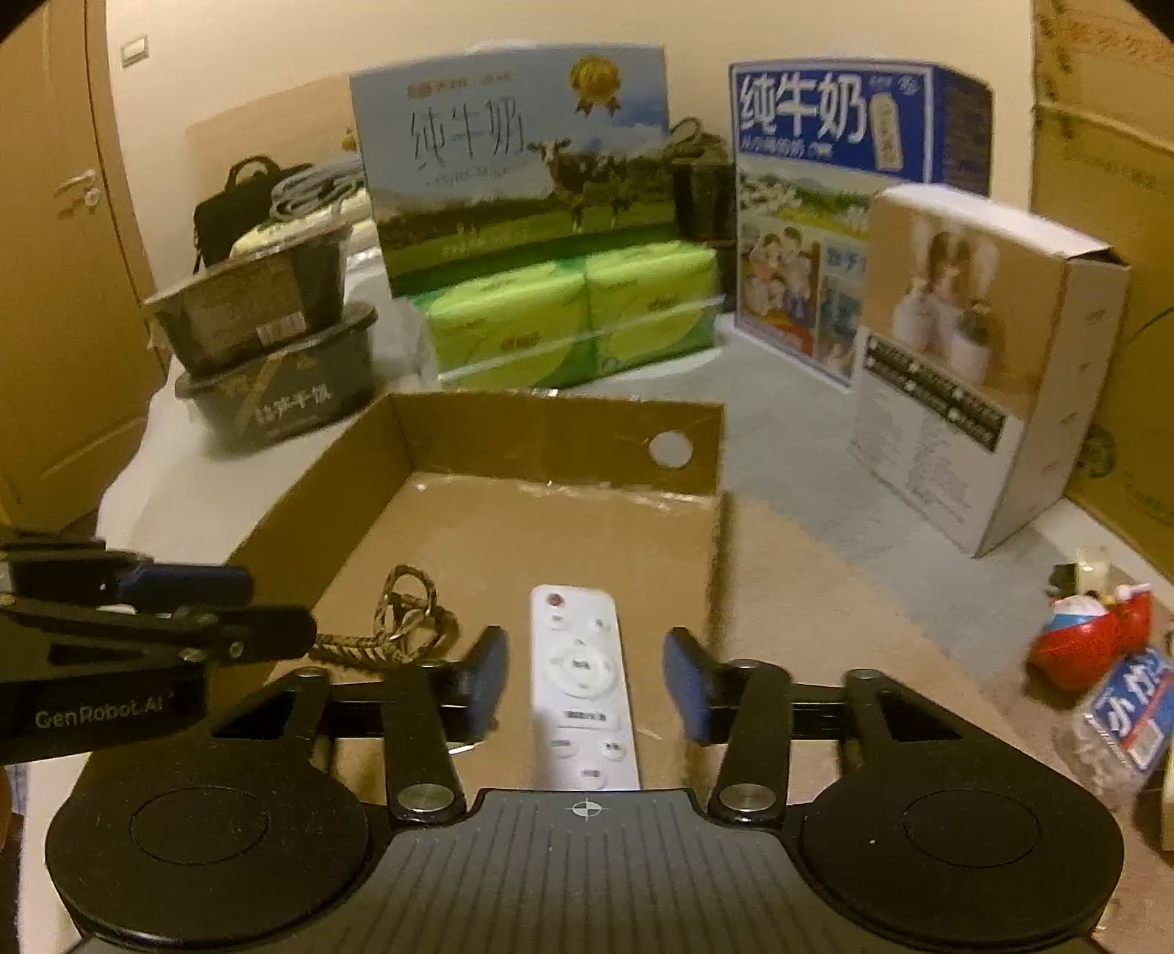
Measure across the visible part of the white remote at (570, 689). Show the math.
Real size ≈ 3.9 cm
Opposite edges: (530, 694), (626, 683)
Size in pixels = √((626 - 530)² + (694 - 683)²) = 97 px
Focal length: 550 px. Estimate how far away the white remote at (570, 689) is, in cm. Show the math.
Distance from the camera = focal length · real size / size in pixels = 550 · 3.9 / 97 = 22.1 cm
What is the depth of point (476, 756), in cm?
20.5
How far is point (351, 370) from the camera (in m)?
0.444
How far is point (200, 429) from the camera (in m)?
0.493
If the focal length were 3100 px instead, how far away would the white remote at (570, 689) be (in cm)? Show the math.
Distance from the camera = focal length · real size / size in pixels = 3100 · 3.9 / 97 = 124.6 cm
